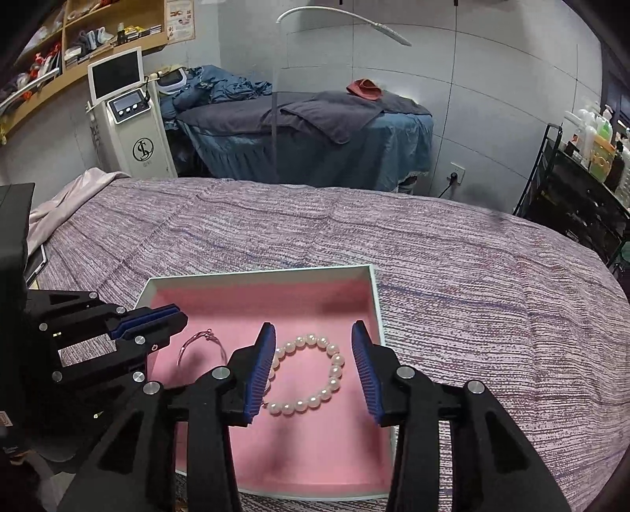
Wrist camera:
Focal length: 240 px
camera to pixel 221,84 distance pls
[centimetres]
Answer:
124.8cm
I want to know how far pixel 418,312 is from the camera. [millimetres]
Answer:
190mm
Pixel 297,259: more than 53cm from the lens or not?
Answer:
no
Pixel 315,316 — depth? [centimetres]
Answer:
19.9cm
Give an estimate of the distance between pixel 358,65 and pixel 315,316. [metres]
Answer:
1.447m
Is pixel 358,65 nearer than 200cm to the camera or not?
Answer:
yes
